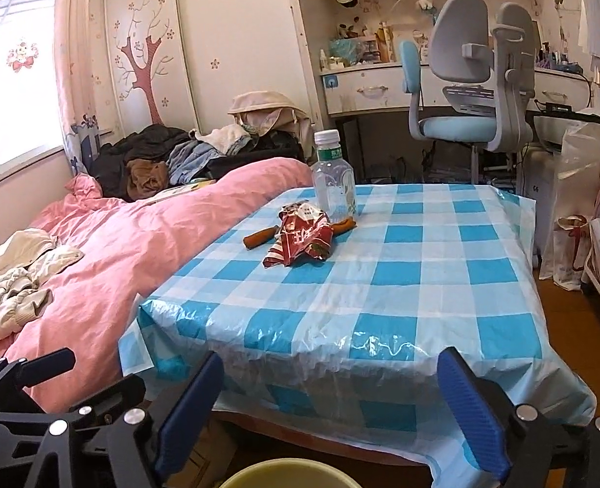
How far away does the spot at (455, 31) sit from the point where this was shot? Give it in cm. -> 61.8 centimeters.
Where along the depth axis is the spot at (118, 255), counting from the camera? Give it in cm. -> 48.9 centimeters.
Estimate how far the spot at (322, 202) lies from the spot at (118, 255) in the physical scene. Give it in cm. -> 38.6 centimeters.
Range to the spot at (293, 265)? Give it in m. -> 0.407 meters.
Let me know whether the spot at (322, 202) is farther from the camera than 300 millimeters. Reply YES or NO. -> YES.
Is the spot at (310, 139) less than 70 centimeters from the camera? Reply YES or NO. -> NO.
